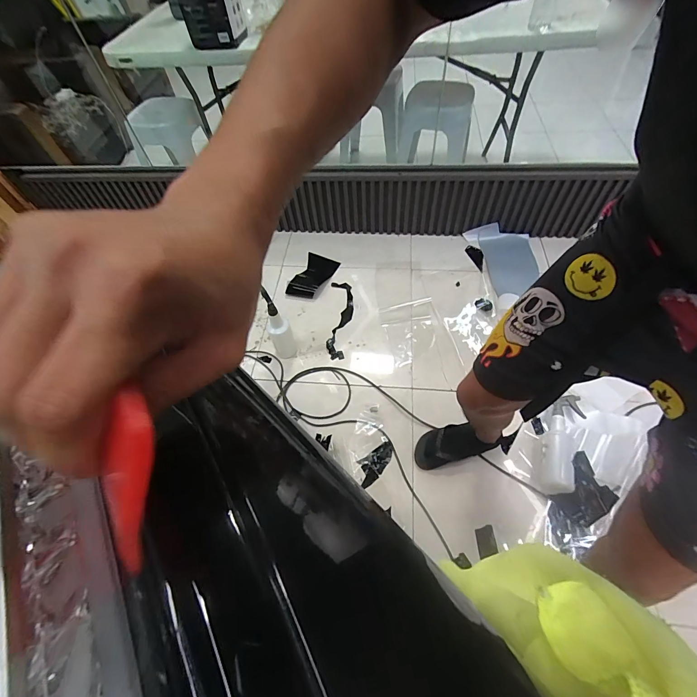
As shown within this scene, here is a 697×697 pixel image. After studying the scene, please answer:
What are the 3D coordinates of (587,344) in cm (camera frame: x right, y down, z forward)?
(33.1, -0.6, 47.2)

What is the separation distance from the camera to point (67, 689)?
0.102 m

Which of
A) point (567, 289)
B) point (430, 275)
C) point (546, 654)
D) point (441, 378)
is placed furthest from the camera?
point (430, 275)

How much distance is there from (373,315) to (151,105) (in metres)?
1.470

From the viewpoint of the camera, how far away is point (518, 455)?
1.054 m

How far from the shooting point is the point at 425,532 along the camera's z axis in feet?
3.159

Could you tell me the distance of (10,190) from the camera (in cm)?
156.0

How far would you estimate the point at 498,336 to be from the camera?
1.921 feet

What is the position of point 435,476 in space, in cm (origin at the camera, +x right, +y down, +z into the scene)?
(26.9, 39.6, 105.2)

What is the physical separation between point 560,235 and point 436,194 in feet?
2.070

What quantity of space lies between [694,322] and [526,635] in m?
0.377

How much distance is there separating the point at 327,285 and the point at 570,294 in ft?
3.786

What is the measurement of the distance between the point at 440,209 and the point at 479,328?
1.946ft

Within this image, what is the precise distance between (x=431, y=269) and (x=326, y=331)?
56.4 centimetres

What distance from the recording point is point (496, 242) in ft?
5.157

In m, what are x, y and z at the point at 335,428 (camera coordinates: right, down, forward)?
(-0.045, 0.271, 1.157)

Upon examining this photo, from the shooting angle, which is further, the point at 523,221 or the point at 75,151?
the point at 75,151

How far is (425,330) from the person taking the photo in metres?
1.356

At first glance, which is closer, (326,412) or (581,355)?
(581,355)

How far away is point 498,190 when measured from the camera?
145.4cm

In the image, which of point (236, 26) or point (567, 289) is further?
point (236, 26)

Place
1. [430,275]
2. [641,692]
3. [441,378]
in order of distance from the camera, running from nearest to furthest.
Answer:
1. [641,692]
2. [441,378]
3. [430,275]

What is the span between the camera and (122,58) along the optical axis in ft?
4.105
